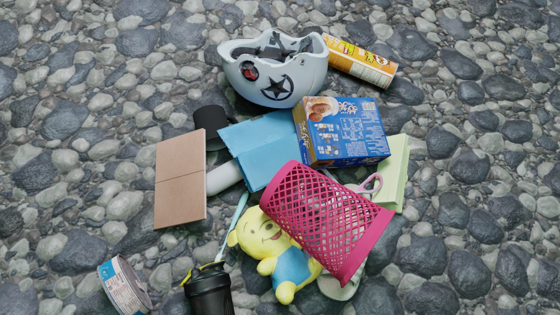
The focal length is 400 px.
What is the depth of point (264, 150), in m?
0.91
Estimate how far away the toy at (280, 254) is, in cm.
86.4
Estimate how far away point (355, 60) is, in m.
1.04
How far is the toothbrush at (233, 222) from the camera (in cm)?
90.9
